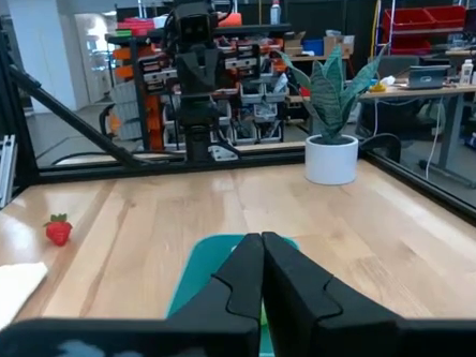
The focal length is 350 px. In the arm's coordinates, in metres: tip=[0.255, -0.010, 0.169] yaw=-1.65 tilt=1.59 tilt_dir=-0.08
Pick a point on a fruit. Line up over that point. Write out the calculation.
Fruit: pixel (58, 227)
Spot straight below the gripper: below the image
Gap right in the image ≈ -0.254 m
Gap up in the image ≈ 0.339 m
Image right, in the arm's axes = (cos(yaw), sin(yaw)) = (cos(-1.65), sin(-1.65)) = (-0.079, -0.997)
Image up, in the arm's axes = (-sin(yaw), cos(yaw)) = (0.997, -0.079)
Move = gap right × image right + gap up × image up = -0.254 × (-0.079, -0.997) + 0.339 × (0.997, -0.079) = (0.358, 0.226) m
Goal = tip + move = (0.255, -0.010) + (0.358, 0.226) = (0.613, 0.216) m
Distance to move = √(0.358² + 0.226²) = 0.423 m
Lined up to begin with (within 0.02 m)? 0.423 ≥ 0.02, so no
